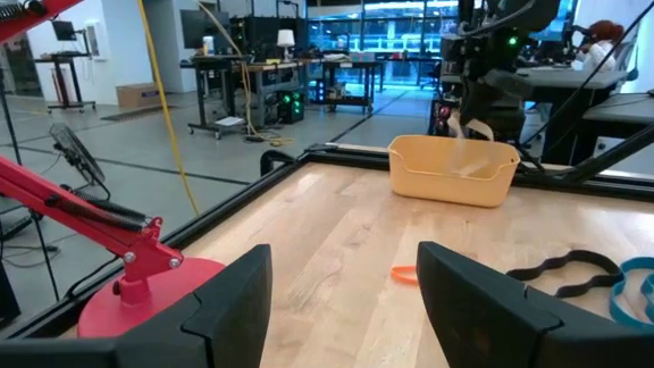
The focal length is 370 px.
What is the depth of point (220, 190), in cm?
295.3
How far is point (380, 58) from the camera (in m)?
4.786
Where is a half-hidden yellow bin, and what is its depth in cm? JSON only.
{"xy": [425, 157], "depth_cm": 70.6}
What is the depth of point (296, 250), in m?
0.467
